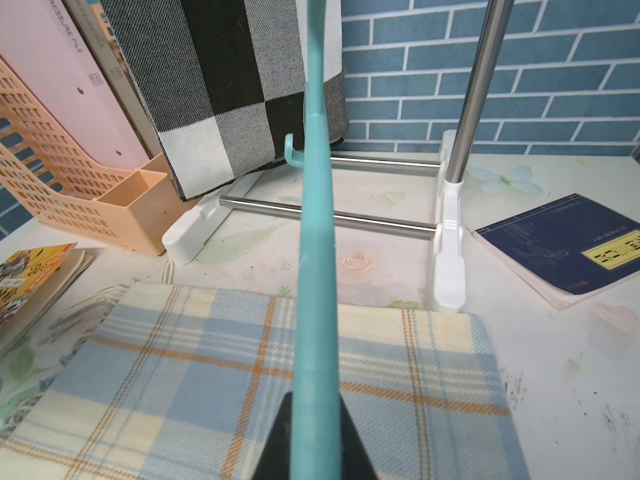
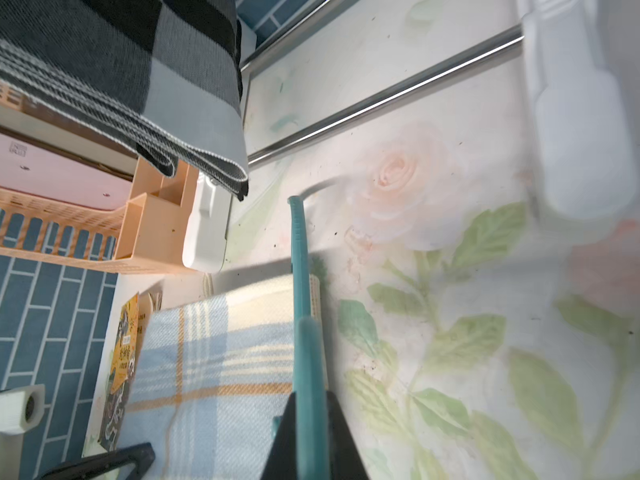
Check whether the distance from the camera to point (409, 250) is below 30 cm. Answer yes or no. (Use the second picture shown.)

Yes.

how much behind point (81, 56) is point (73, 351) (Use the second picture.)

Something like 41.3 cm.

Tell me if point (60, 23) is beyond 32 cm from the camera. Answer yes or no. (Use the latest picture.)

No.

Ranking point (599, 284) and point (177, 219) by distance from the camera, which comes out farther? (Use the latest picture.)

Probably point (177, 219).

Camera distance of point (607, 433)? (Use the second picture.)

The camera is 13.8 cm from point (607, 433).

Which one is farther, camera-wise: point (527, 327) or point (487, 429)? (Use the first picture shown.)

Point (527, 327) is further away.

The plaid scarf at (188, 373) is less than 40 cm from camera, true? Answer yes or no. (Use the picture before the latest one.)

Yes.

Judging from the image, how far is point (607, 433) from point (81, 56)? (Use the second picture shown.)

About 35.6 cm apart.

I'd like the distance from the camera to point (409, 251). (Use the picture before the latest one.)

Point (409, 251) sits about 38.5 cm away.

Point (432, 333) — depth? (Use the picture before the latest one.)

It's about 27.7 cm away.

